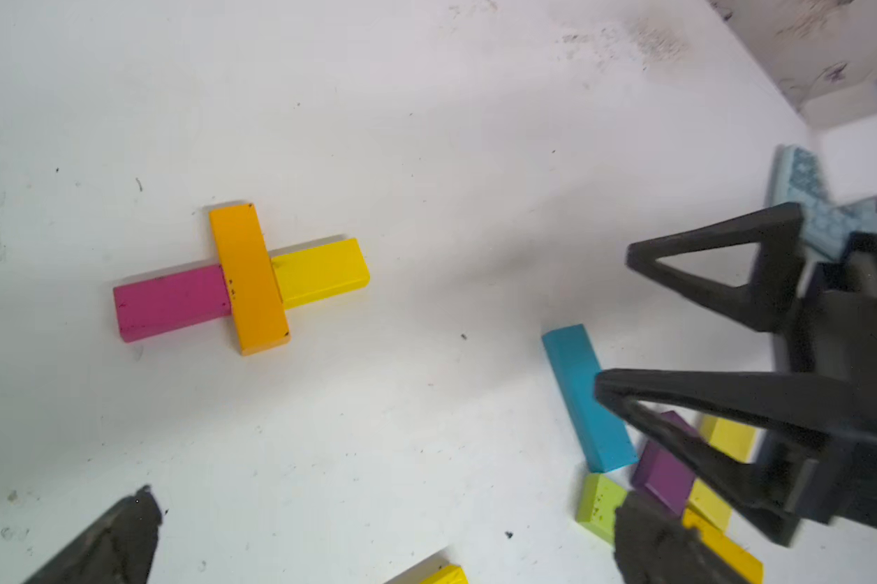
How far does the arm still need to advance before the fingertips are even with the yellow block located at <322, 271>, in centimeters? Approx. 20.7cm.
gripper to the orange block located at <250, 278>: go left or go right? Left.
Could you work out how far sideways the hand must move to line up with the yellow block located at <322, 271>, in centimeters? Probably 4.1cm left.
Along the tool's pointing axis, how far past the tip is the orange block located at <250, 278>, in centimeters? 19.2cm more.
